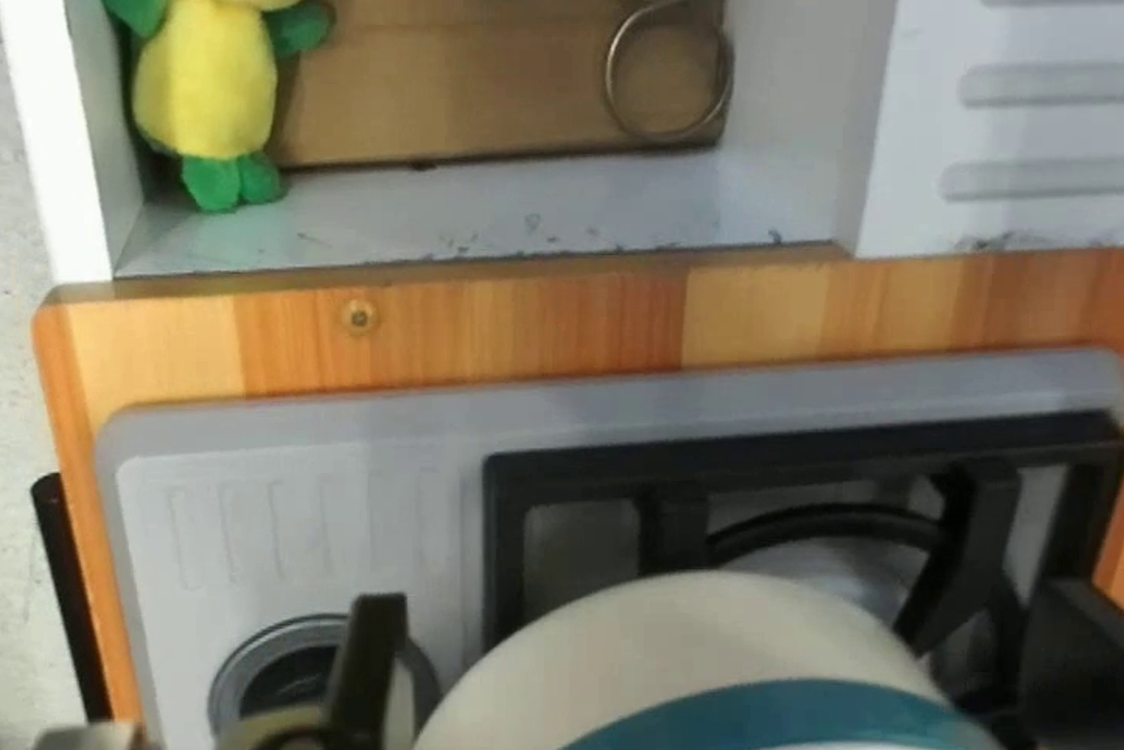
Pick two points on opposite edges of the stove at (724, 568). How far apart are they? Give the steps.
Physical size ≈ 20.4 cm
Opposite edges: (124, 601), (1098, 549)
Size in pixels = √((1098 - 124)² + (601 - 549)²) = 975 px
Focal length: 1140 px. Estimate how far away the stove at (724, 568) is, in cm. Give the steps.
Distance from the camera = focal length × physical size / size in pixels = 1140 × 20.4 / 975 = 23.9 cm
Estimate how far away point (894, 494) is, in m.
0.236
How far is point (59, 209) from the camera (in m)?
0.211
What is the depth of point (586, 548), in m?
0.229
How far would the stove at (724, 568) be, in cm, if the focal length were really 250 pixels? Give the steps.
Distance from the camera = focal length × physical size / size in pixels = 250 × 20.4 / 975 = 5.2 cm
